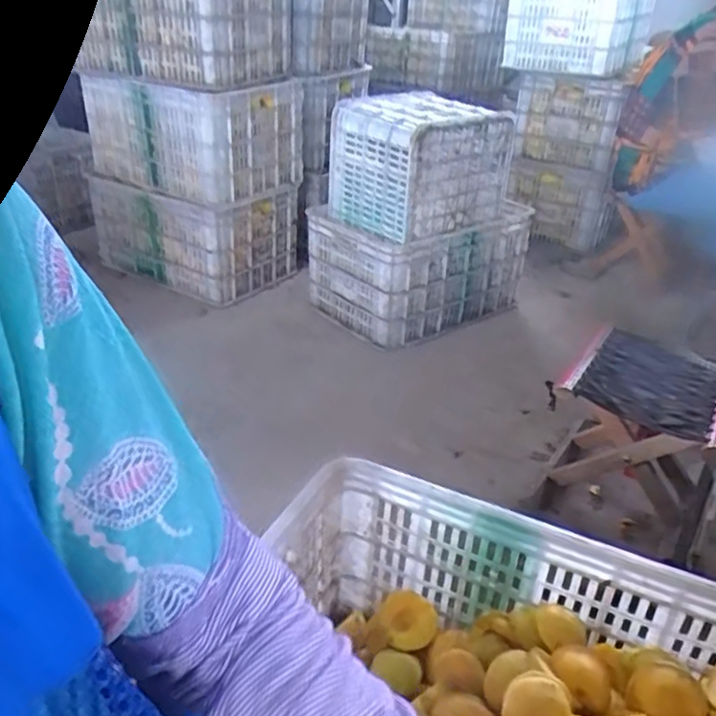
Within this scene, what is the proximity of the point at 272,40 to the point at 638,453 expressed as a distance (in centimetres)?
127.6

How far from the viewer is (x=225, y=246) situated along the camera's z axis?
5.636ft

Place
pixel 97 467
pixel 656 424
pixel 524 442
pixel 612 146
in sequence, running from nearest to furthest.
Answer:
pixel 97 467, pixel 656 424, pixel 524 442, pixel 612 146

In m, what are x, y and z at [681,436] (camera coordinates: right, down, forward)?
(0.484, 0.118, 0.997)

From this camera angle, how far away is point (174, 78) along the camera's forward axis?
1574mm

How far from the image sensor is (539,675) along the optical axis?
2.064 feet

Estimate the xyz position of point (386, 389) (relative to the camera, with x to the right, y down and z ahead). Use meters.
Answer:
(0.067, 0.074, 1.584)

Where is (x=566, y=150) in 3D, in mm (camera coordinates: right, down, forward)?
(677, -674, 2162)

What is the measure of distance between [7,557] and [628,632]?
715mm

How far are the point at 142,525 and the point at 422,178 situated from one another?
129.5 cm

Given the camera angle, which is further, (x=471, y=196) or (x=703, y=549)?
(x=471, y=196)

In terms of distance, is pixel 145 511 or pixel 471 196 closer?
pixel 145 511

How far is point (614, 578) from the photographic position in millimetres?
701

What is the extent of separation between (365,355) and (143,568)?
1.417 meters

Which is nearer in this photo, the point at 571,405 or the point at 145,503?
the point at 145,503

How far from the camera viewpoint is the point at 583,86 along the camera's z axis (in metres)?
2.053

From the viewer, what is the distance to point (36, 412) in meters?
0.217

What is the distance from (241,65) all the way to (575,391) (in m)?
1.108

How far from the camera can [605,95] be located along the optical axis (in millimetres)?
2016

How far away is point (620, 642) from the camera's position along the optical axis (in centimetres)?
73.9

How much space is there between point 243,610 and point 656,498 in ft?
3.362

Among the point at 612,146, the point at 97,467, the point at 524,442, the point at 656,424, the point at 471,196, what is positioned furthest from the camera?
the point at 612,146

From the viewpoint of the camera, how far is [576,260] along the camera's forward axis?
218.8cm
